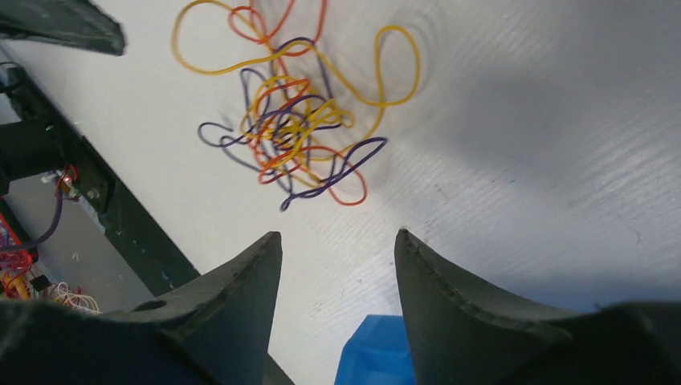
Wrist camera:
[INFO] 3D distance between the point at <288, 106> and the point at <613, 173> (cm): 18
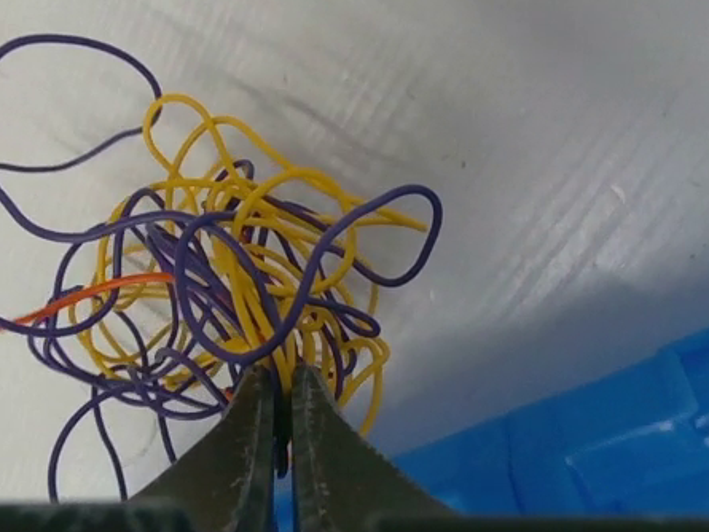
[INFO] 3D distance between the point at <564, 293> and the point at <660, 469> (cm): 6
